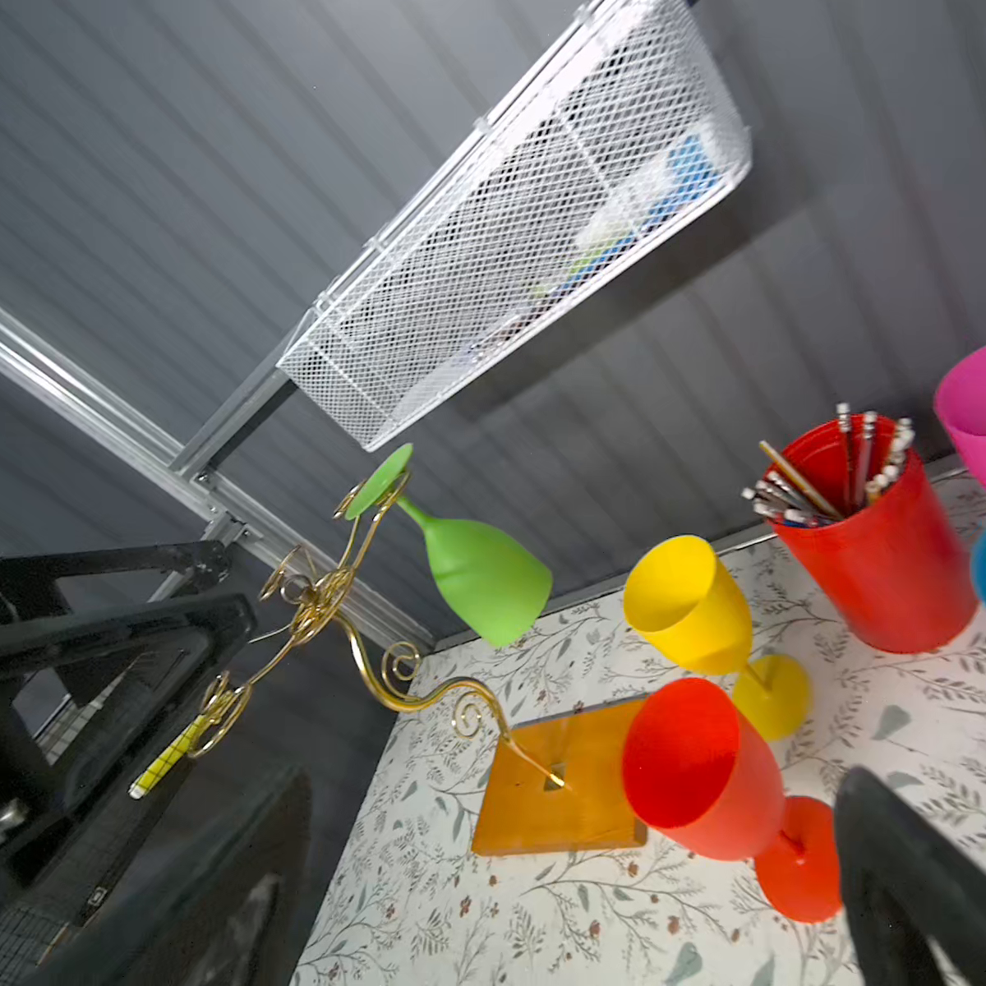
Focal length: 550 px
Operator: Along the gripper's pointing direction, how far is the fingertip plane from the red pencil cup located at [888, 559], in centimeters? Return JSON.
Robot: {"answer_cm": 25.1}
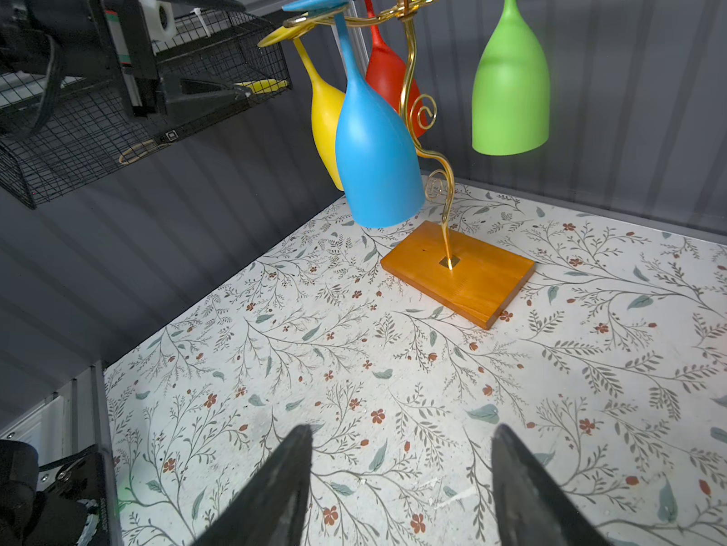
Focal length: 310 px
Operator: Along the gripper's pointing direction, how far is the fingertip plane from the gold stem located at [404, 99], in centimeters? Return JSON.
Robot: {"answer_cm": 29.5}
